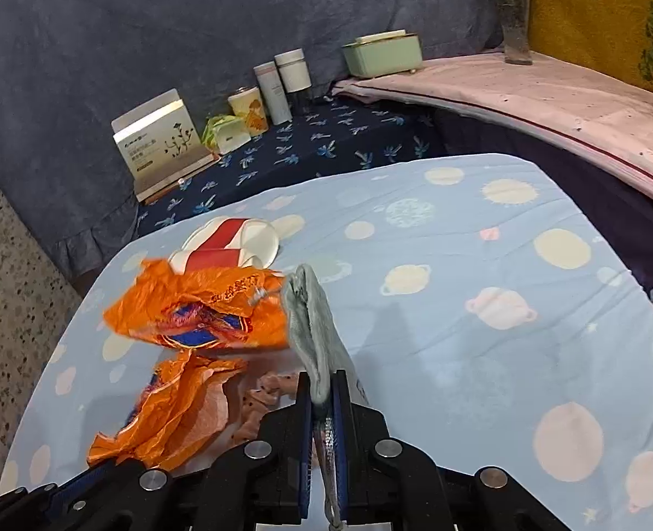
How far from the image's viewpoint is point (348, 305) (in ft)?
0.86

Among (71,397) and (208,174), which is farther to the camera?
(208,174)

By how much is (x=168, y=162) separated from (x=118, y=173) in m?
0.15

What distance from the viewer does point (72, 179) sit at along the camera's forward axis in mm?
697

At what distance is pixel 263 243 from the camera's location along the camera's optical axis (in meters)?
0.32

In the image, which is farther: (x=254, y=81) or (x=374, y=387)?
(x=254, y=81)

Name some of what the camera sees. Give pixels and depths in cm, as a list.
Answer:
- grey pouch (316, 332): 12.3 cm

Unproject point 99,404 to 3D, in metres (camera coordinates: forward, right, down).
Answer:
(0.250, -0.219, 0.127)

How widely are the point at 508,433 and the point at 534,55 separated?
4.185 ft

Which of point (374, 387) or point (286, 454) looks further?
point (374, 387)

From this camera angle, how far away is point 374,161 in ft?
2.37

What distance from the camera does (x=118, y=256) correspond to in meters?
0.51

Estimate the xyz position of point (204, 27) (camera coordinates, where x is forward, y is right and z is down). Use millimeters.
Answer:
(701, -321, -650)

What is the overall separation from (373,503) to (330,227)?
0.31 meters

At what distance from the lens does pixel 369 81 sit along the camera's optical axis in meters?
0.79

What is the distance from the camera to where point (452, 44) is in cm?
93.9

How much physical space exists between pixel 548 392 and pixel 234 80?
97.7 cm

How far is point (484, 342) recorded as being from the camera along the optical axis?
0.20 m
